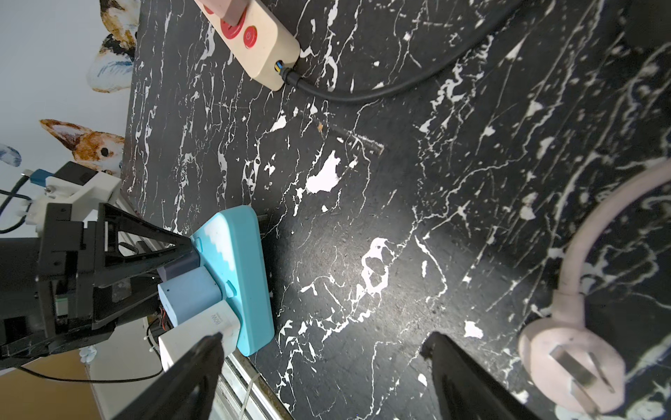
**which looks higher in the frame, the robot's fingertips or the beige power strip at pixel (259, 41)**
the beige power strip at pixel (259, 41)

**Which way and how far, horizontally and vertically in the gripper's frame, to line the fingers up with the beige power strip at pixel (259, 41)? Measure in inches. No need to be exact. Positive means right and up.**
(-2, 5)

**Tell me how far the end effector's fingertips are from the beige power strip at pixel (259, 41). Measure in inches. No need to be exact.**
9

